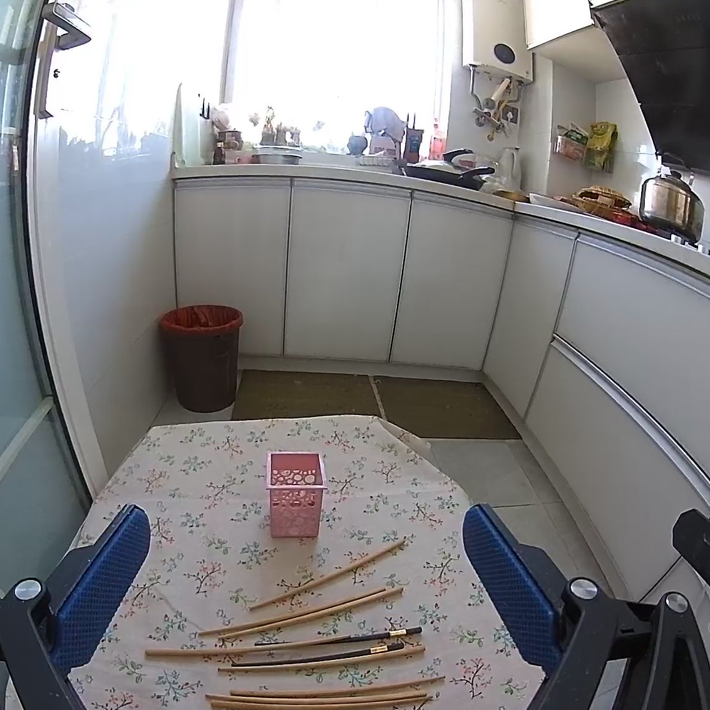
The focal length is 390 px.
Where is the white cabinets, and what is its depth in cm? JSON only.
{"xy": [345, 275], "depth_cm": 128.4}
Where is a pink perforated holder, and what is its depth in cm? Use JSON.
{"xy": [294, 503], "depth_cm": 49.4}
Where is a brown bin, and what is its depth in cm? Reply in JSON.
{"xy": [200, 358], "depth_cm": 113.6}
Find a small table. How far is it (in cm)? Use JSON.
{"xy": [184, 454], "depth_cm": 66.2}
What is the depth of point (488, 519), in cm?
9.9
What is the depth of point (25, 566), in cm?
36.4
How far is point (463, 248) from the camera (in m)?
1.224
